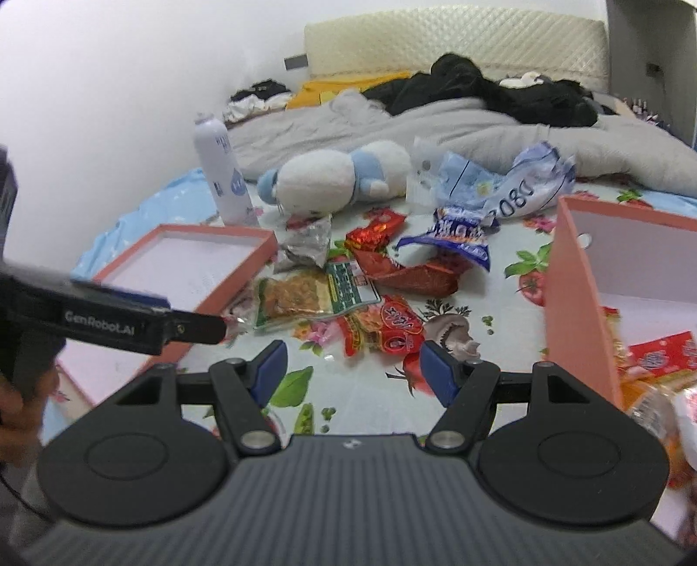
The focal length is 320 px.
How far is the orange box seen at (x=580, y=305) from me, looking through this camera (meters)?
About 0.186 meters

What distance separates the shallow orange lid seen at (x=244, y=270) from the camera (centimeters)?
About 42.1 centimeters

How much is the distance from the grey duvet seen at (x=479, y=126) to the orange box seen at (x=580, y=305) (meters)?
About 0.547 meters

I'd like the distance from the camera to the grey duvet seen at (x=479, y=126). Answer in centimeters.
About 60.7 centimeters

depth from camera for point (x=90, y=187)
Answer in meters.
About 1.043 meters

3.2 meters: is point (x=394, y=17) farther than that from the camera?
No

